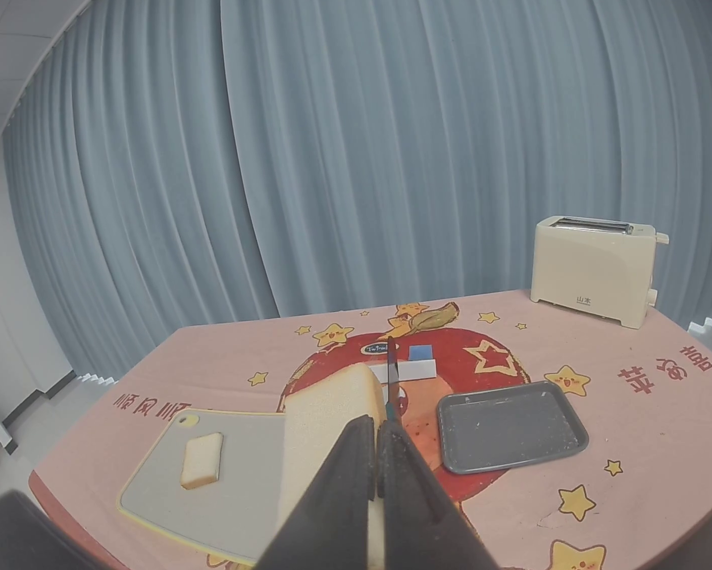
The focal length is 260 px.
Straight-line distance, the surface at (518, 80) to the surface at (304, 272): 1.18 m.
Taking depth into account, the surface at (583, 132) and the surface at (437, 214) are 0.72 m apart.
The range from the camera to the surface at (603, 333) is 0.32 m.
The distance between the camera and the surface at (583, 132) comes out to 0.73 m.
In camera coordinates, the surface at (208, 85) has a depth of 0.86 m.
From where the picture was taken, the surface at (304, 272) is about 1.13 m away.
